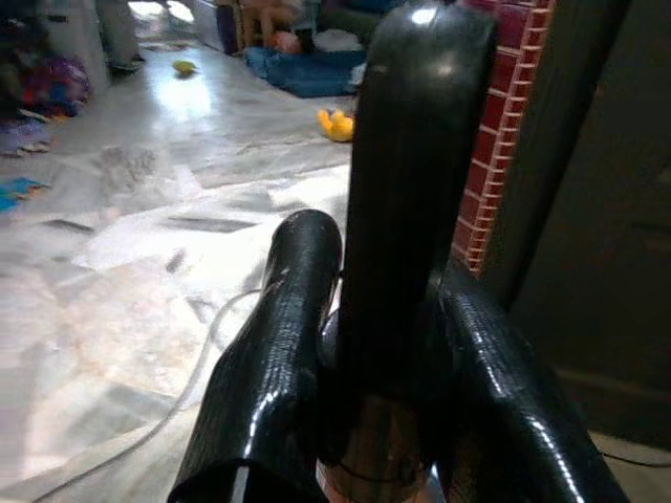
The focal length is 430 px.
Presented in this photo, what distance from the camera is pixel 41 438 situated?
35.17 inches

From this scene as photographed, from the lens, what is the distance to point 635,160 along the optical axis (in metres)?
0.620

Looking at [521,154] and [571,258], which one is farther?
[571,258]

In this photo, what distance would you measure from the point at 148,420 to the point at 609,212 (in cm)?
98.2

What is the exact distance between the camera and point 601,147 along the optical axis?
0.622m

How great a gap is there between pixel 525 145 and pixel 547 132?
0.127ft

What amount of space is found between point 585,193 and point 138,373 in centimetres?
101.2

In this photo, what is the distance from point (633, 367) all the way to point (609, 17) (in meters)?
0.627

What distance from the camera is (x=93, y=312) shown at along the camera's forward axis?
46.29 inches

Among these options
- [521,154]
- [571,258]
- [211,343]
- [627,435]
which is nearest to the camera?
[521,154]

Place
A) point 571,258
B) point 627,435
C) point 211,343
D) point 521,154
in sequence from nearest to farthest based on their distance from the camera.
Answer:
point 521,154 → point 571,258 → point 627,435 → point 211,343

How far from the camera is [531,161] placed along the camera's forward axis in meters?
0.617

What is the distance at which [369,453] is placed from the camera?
0.230 feet

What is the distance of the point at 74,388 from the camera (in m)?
0.986

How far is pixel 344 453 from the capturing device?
72 mm

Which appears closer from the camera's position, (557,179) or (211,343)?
(557,179)

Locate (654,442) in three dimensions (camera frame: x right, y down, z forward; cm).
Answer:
(66.4, 40.1, 89.0)

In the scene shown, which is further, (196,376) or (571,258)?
(196,376)

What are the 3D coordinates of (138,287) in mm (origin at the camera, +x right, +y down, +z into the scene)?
(-589, 107, 1259)

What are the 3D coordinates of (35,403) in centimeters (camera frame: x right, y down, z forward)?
(-67.9, 34.2, 95.3)

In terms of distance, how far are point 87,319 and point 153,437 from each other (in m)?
0.444

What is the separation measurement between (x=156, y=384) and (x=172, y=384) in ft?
0.121

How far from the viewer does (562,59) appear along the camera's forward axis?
1.747ft
